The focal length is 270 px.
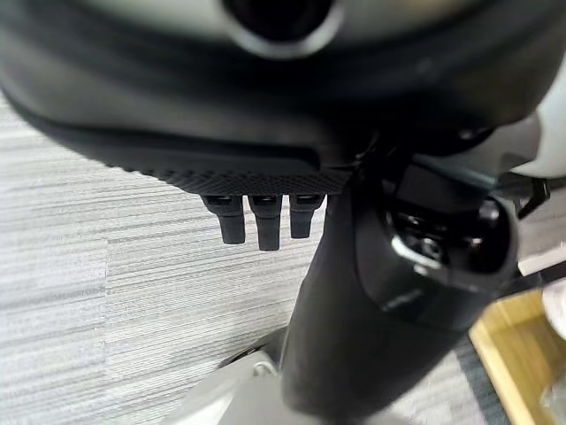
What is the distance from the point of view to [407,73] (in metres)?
0.05

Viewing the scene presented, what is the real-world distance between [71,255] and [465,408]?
0.89 meters

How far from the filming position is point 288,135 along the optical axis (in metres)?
0.06

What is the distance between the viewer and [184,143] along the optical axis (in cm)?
6.2

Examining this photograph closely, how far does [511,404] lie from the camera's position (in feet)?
1.58

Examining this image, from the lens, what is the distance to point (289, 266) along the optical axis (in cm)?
61.1

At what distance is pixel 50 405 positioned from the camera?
465mm

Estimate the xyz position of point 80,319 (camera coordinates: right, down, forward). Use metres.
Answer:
(-0.420, 0.186, 0.519)

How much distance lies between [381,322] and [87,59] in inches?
3.11

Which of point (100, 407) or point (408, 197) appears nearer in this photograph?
point (408, 197)

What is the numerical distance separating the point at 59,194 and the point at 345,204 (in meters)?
0.76

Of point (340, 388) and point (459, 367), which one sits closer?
point (340, 388)

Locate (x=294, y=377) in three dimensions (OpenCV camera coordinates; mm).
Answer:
(0, 55, 95)

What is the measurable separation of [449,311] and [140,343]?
24.06 inches

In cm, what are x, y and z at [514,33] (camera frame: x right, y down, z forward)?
(3.5, -3.1, 4.2)

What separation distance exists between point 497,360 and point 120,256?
787 mm

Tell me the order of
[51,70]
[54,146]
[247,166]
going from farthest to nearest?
[54,146] > [247,166] > [51,70]

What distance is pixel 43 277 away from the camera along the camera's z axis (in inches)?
21.04

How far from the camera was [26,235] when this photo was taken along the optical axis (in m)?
0.56

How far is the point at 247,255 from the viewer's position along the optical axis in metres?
0.61

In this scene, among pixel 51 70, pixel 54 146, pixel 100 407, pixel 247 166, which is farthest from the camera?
pixel 54 146

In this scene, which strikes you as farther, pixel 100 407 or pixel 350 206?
pixel 100 407

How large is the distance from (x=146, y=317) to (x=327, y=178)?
0.59 metres
